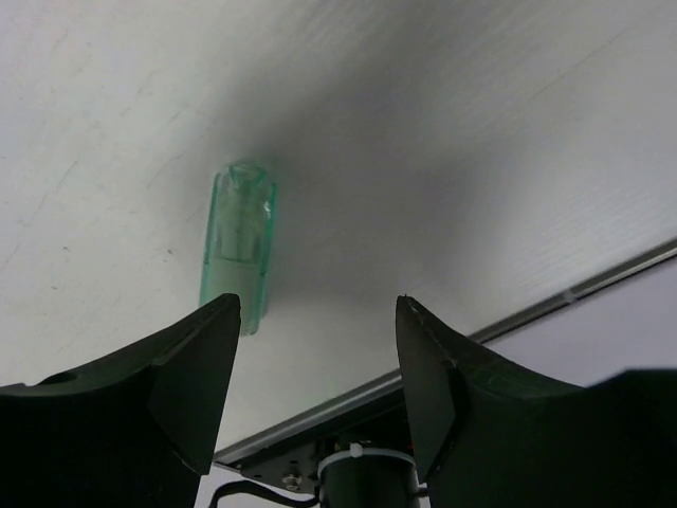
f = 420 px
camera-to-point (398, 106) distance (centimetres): 12.8
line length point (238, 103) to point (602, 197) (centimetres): 13.4
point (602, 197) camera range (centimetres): 15.3
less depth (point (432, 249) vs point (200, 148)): point (200, 148)
